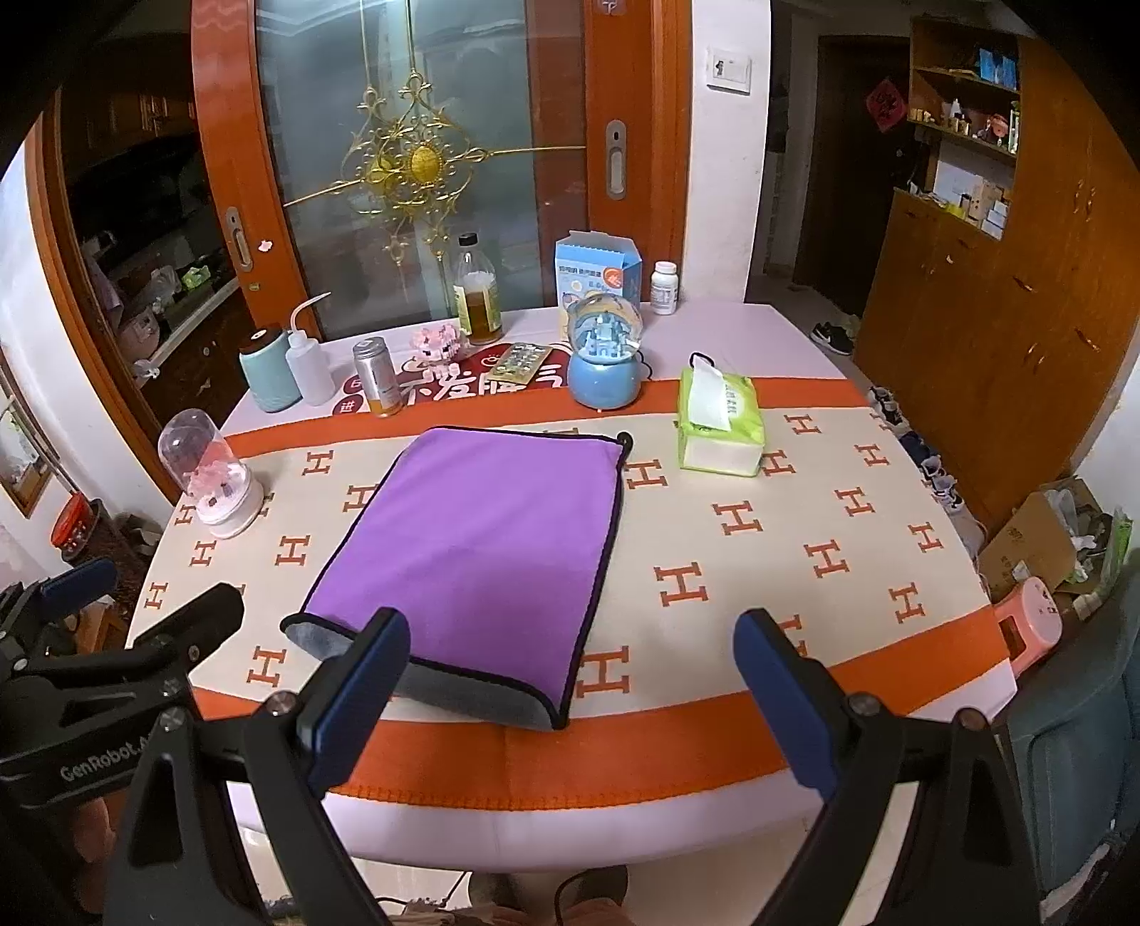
Q: If the white pill bottle at <662, 284> gets picked up only if it is not farther from the camera than the green tissue pack, does the white pill bottle at <662, 284> get picked up?
A. yes
B. no
A: B
Q: If the two objects were actually the same size, which would look smaller in the image, the green tissue pack or the white pill bottle at <662, 284>?
A. the white pill bottle
B. the green tissue pack
A: A
